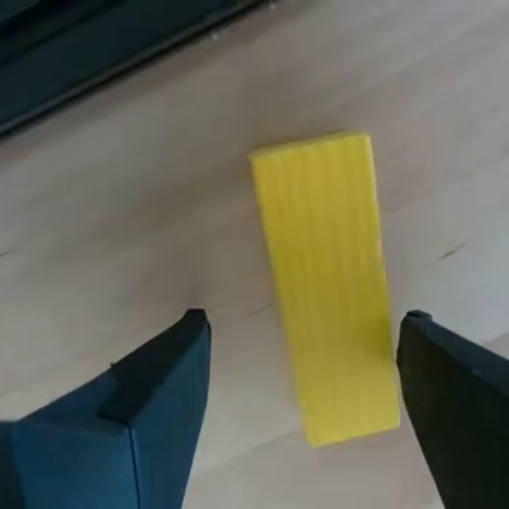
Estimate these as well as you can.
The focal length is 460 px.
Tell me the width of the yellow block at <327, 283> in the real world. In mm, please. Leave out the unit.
24

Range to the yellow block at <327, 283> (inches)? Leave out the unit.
3.9

